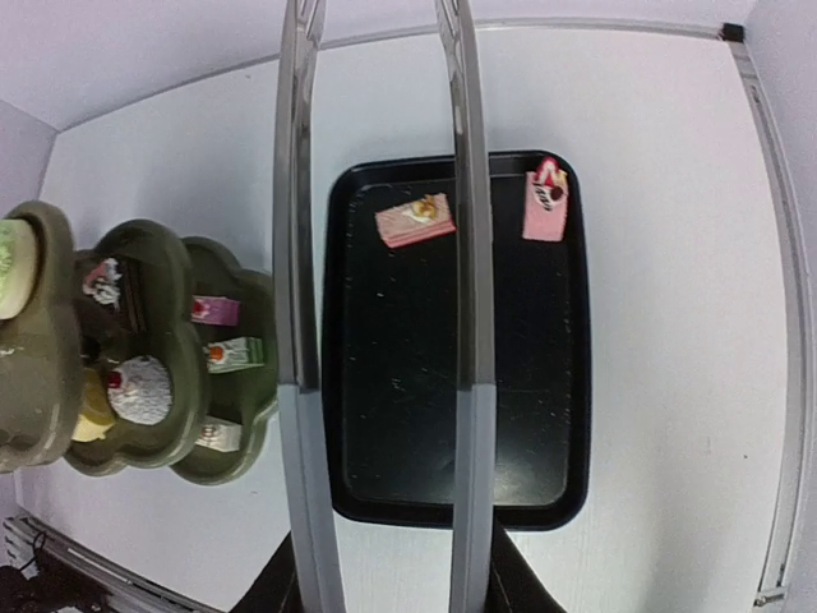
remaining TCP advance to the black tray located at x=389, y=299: 13 inches
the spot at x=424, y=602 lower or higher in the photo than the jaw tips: lower
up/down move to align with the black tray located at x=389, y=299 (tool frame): 4 inches down
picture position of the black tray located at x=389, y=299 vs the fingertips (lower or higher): higher
